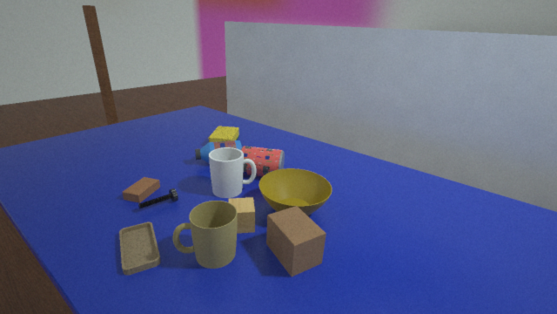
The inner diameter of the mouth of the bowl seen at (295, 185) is 15.1 cm.
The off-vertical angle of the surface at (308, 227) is 90 deg.
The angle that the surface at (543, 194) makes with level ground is 90 deg.
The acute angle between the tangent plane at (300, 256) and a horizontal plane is 90 deg.
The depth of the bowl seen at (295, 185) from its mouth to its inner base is 5.7 cm.
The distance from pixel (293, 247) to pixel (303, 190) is 24.0 cm.
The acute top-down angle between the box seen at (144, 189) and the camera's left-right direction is 75 deg.
